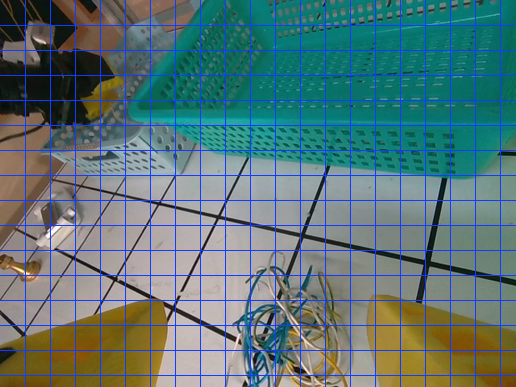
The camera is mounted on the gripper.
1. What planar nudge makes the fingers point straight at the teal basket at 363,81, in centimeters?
11.2 cm to the right and 3.1 cm up
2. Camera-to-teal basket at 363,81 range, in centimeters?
34.6 cm
